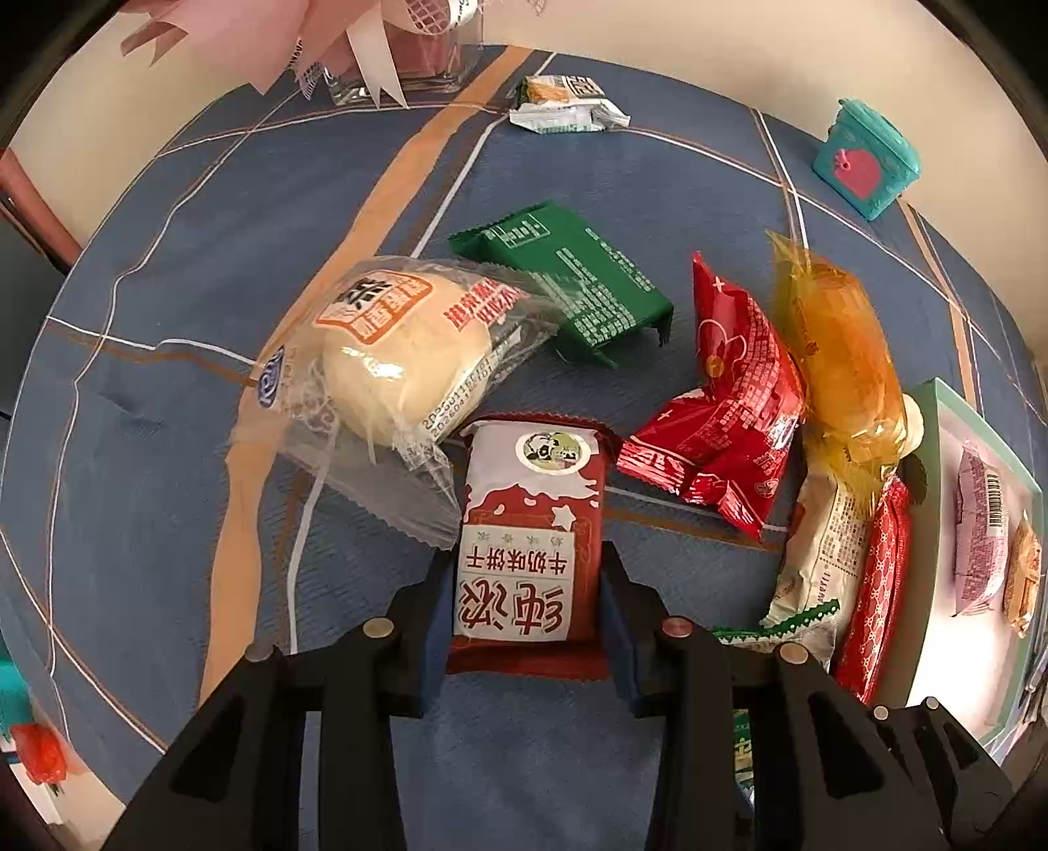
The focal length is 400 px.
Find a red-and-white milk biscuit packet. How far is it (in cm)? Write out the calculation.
Pixel: (526, 575)
Edges: (459, 541), (601, 549)
Apparent size = √((601 − 459)² + (549 − 541)²) = 142 px
Real size ≈ 3.9 cm
Distance = focal length × real size ÷ apparent size = 400 × 3.9 ÷ 142 = 11.0 cm
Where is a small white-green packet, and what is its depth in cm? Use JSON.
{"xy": [564, 108], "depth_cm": 17.0}
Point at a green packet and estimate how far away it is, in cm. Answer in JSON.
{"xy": [576, 281], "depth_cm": 13.3}
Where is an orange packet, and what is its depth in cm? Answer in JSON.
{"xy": [838, 347], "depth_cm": 11.2}
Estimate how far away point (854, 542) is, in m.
0.119
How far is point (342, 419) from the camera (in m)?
0.105
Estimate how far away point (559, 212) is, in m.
0.145
